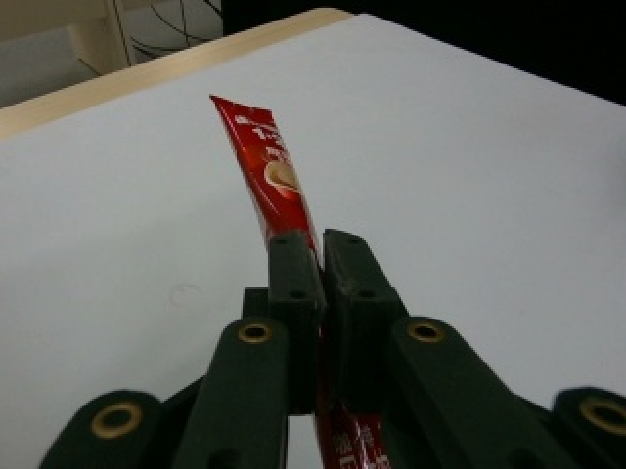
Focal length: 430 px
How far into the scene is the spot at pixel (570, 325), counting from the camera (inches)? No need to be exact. 9 in
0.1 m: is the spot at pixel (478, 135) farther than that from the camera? yes
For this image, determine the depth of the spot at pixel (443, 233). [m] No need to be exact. 0.26 m
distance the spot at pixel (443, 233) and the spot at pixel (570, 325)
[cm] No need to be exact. 8 cm
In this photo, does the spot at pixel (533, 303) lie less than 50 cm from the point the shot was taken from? yes
